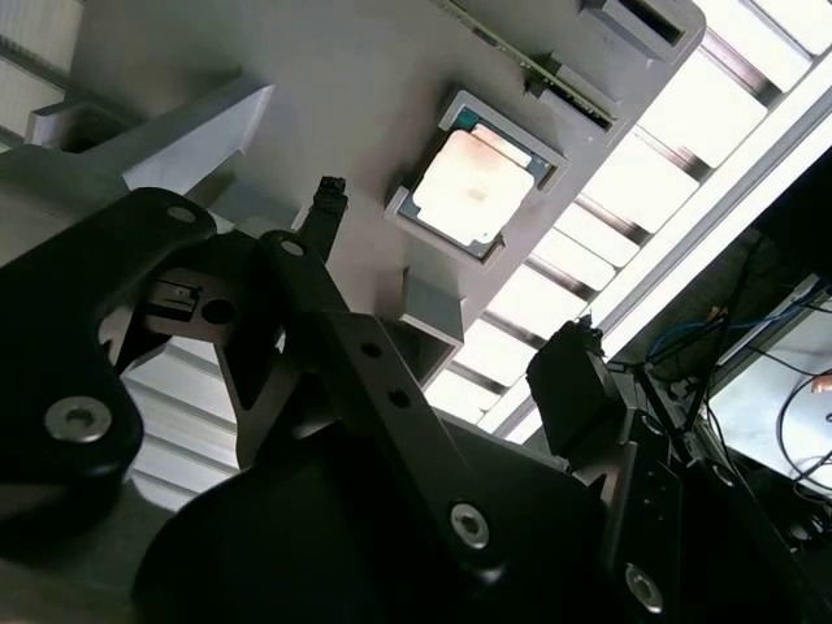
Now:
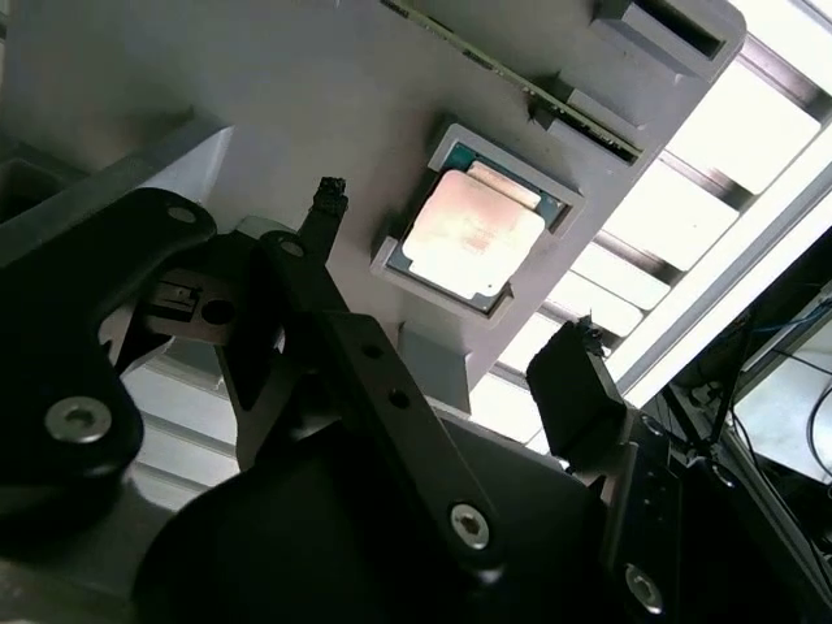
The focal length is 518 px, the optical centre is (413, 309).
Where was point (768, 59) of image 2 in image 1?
[726, 52]
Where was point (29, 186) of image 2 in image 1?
[95, 127]
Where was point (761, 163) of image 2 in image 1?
[718, 140]
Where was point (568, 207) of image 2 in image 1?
[554, 167]
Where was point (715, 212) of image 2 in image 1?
[679, 182]
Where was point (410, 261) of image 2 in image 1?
[418, 209]
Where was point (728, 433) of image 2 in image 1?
[702, 426]
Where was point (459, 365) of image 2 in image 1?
[455, 309]
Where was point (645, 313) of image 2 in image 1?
[617, 270]
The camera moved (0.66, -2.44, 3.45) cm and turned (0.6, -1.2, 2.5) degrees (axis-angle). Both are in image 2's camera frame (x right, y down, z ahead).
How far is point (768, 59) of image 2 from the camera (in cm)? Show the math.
Same point in image 1: (726, 52)
Lens distortion: small
Without the rotation = (726, 52) rotated by (-0.6, 1.2, -2.5) degrees = (728, 42)
Parallax in x = 728 - 768 = -40 px
Pixels from centre = 728 - 413 = 315 px
Depth = (focal length × move right - pixels from centre × move ahead) / parallax = (518 × 0.66 - 315 × 3.45) / (-40) = (341.88 - 1086.75) / (-40) = -744.87 / (-40) = 18.6 cm
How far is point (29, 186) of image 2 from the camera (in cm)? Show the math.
Same point in image 1: (95, 127)
Lens distortion: small
Without the rotation = (95, 127) rotated by (-0.6, 1.2, -2.5) degrees = (103, 149)
Parallax in x = 103 - 29 = 74 px
Pixels from centre = 103 - 413 = -310 px
Depth = (focal length × move right - pixels from centre × move ahead) / parallax = (518 × 0.66 - (-310) × 3.45) / 74 = (341.88 - (-1069.5)) / 74 = 1411.38 / 74 = 19.1 cm
